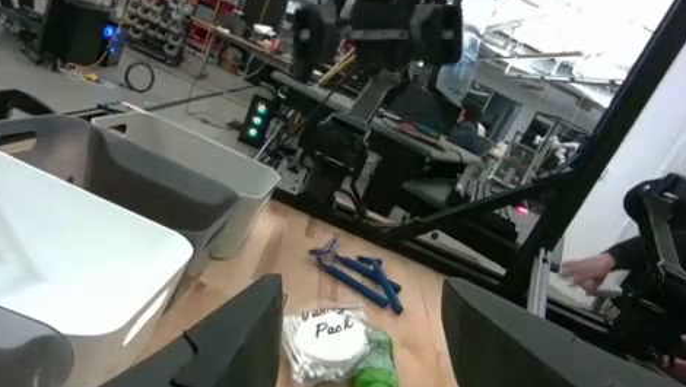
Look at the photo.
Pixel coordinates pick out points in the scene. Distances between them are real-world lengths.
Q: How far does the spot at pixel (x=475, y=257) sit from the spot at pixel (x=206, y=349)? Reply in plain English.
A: The vector from the spot at pixel (x=206, y=349) to the spot at pixel (x=475, y=257) has a length of 84.8 cm.
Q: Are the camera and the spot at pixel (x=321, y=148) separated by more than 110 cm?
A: No.
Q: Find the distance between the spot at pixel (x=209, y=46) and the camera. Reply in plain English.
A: The scene depth at the spot at pixel (x=209, y=46) is 407.0 cm.
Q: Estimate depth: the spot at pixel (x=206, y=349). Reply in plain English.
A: The spot at pixel (x=206, y=349) has a depth from the camera of 6.8 cm.
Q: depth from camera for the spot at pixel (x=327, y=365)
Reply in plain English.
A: The estimated depth of the spot at pixel (x=327, y=365) from the camera is 40.4 cm.
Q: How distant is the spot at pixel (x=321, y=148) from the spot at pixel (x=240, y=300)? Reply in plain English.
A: The distance of the spot at pixel (x=240, y=300) from the spot at pixel (x=321, y=148) is about 66.3 cm.
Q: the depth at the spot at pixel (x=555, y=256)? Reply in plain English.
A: The scene depth at the spot at pixel (x=555, y=256) is 80.3 cm.
